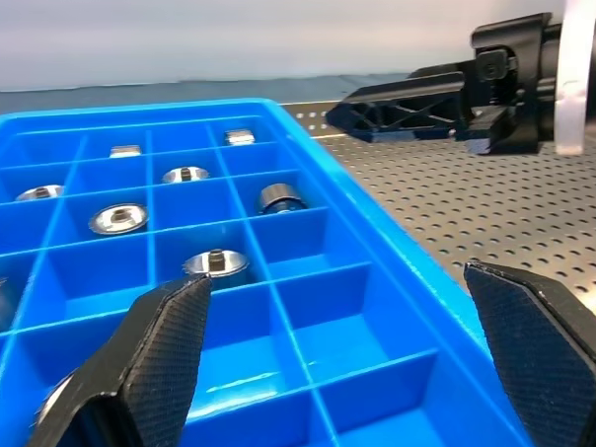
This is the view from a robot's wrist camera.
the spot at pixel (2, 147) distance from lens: 11.8 inches.
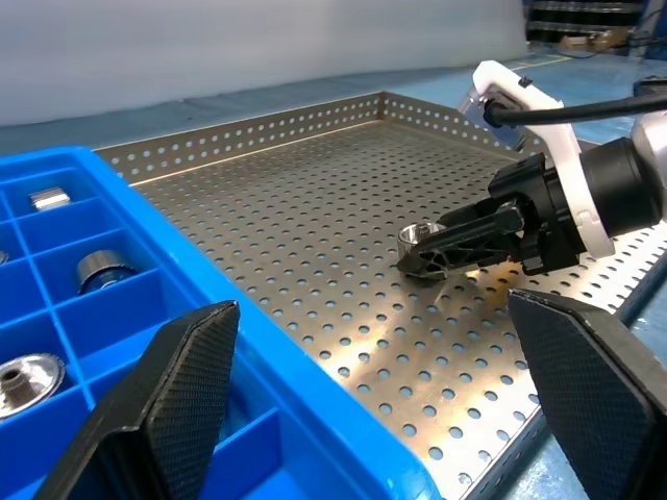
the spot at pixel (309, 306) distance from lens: 10.5 inches.
